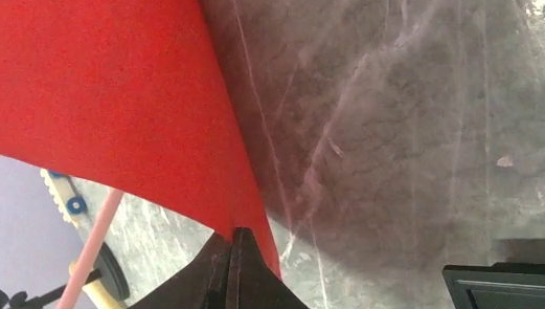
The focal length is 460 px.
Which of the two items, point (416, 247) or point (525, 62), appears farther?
point (416, 247)

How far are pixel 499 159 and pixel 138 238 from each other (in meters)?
0.460

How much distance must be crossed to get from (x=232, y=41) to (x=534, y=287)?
17.5 cm

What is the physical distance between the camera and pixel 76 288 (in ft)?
1.250

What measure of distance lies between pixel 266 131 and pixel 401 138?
8.7 cm

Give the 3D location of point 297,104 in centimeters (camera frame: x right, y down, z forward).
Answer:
(1.2, -2.4, 22.2)

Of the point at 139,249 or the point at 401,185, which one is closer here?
the point at 401,185

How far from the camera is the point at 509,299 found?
14.7 cm

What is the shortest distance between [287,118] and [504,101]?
0.108 m

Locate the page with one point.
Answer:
(9, 51)

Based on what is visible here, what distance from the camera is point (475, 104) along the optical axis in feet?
0.507

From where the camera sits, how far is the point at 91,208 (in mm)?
671

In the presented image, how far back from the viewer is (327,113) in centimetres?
20.8

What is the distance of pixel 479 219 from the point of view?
170 millimetres

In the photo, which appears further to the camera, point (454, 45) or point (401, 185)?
point (401, 185)

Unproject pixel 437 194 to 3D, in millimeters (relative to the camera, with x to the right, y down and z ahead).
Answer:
(64, 16, 180)

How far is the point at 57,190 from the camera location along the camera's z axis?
2.247ft

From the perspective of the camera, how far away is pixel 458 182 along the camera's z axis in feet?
0.559
